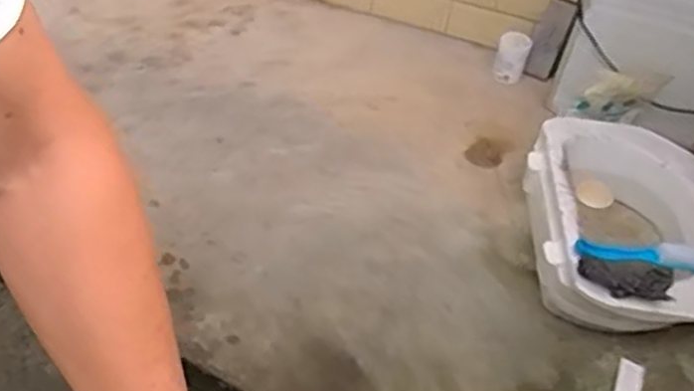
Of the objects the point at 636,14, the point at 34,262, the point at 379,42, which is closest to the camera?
the point at 34,262

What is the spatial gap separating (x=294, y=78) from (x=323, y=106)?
0.394 ft

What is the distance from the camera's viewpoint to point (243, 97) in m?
1.767

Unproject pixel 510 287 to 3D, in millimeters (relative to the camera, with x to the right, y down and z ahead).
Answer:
(308, 176, 1505)

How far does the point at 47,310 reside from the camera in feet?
1.253

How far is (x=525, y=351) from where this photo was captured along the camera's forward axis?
1407mm

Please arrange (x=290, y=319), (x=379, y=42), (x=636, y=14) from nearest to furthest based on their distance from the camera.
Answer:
1. (x=290, y=319)
2. (x=636, y=14)
3. (x=379, y=42)

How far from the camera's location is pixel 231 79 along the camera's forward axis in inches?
70.93

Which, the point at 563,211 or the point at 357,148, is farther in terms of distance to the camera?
the point at 357,148

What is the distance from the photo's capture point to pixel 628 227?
64.16 inches

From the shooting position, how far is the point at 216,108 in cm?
174.1

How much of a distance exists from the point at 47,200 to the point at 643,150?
4.693ft

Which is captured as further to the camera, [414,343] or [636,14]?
[636,14]

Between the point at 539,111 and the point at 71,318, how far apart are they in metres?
1.560

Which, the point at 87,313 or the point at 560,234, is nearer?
the point at 87,313

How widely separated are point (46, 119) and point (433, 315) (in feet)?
3.801

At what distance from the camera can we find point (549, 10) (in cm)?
182.7

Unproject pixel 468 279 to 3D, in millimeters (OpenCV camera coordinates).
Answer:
(230, 163, 1507)

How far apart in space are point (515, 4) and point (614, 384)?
3.064 ft

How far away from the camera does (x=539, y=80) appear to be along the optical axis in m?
1.851

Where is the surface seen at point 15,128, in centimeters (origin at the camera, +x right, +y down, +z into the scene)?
(-16.0, -3.2, 34.1)

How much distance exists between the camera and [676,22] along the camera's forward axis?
163.6 centimetres

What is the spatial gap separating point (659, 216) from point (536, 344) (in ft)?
1.300
